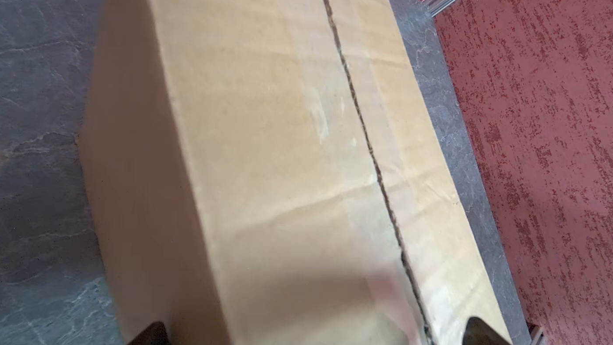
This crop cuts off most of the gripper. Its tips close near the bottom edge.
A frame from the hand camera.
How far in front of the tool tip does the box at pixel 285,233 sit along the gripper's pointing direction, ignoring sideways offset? 5 mm
